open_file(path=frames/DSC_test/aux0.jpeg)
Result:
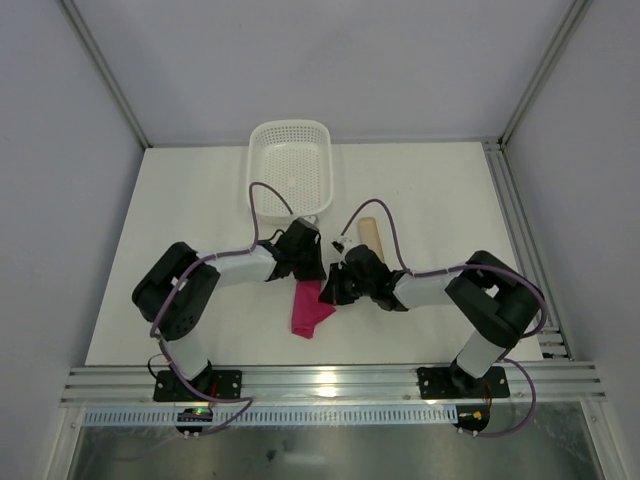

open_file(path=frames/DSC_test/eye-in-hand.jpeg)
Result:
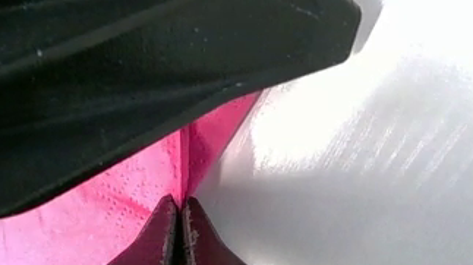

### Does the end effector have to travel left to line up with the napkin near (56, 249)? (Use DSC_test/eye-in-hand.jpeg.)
yes

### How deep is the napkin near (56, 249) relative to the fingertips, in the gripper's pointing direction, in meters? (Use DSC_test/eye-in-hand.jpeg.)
Approx. 0.007 m.

